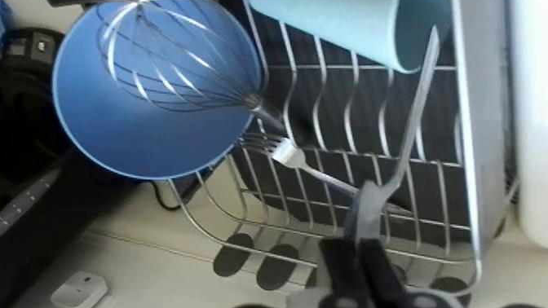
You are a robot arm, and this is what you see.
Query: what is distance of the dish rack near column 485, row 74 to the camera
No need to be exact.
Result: 40 cm
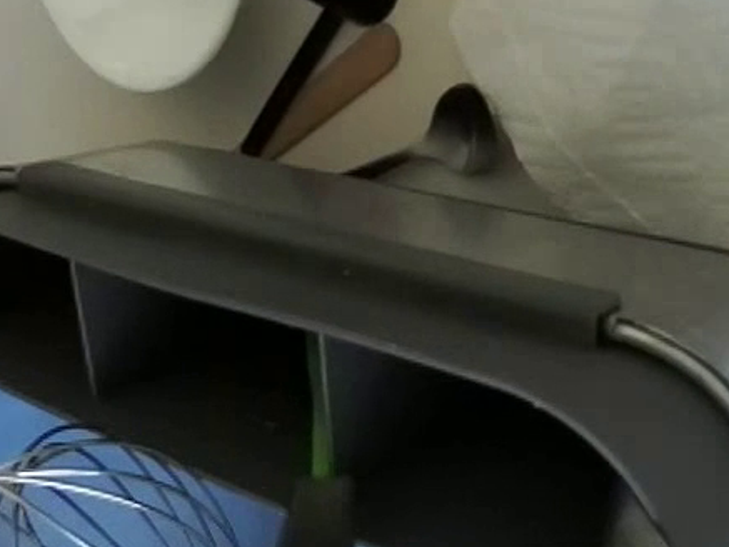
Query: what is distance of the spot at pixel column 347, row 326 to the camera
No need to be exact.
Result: 27 cm
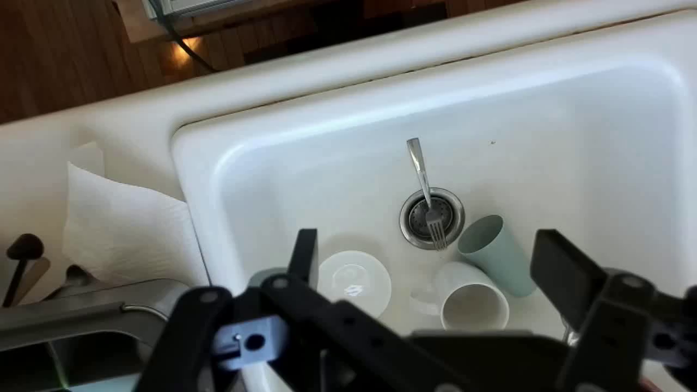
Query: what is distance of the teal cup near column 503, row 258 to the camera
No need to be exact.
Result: 65 cm
